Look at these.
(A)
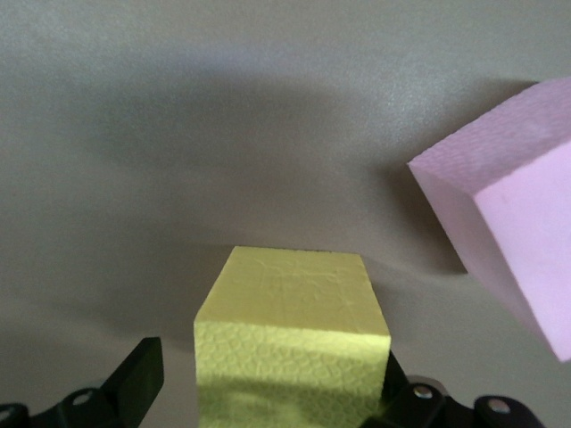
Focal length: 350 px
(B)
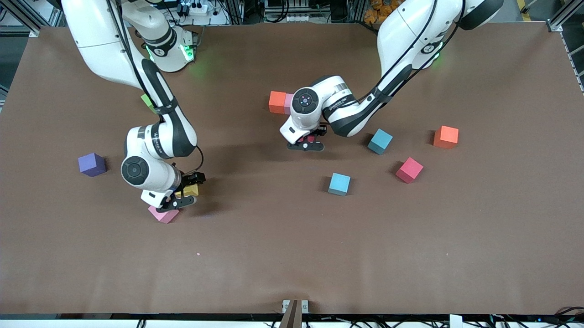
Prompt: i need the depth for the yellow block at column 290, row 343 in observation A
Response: 100 millimetres.

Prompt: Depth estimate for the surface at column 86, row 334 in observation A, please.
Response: 182 millimetres.

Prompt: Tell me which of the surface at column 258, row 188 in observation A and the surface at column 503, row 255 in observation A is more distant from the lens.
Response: The surface at column 258, row 188 in observation A.

